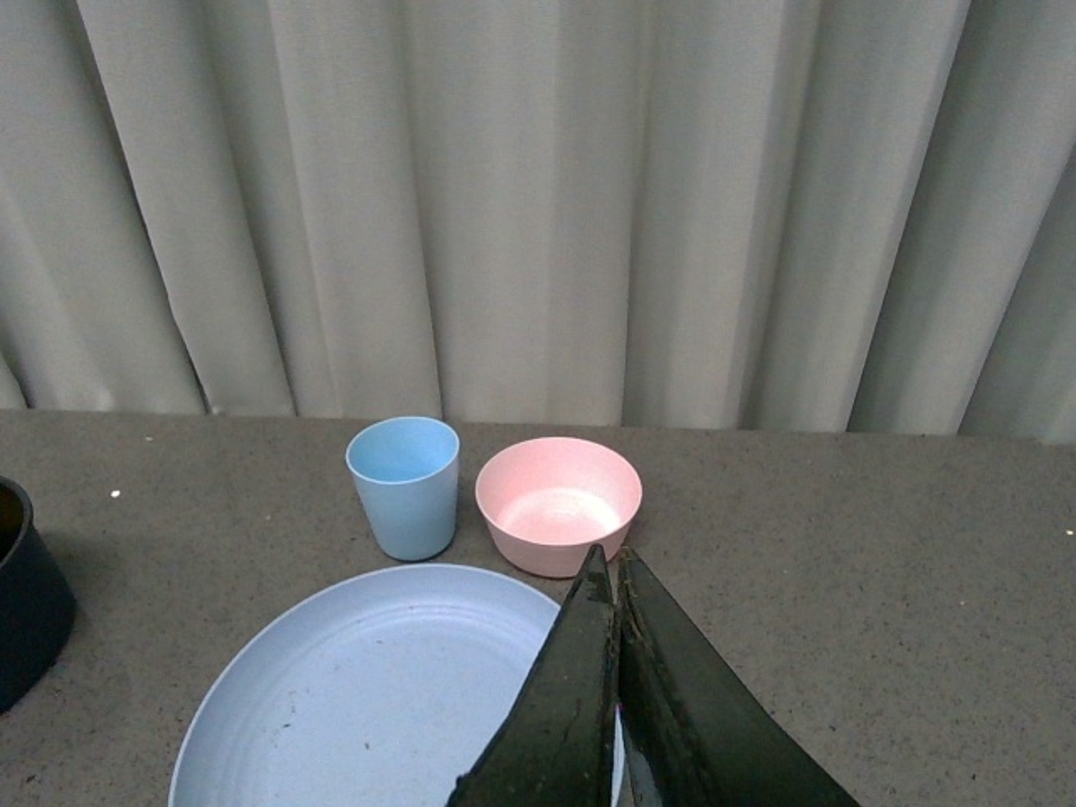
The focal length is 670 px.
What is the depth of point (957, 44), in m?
0.450
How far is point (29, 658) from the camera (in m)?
0.397
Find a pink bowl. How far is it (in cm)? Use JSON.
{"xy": [555, 496], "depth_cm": 54.1}
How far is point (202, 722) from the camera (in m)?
0.349
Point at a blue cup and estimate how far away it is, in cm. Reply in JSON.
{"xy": [400, 458], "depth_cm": 49.8}
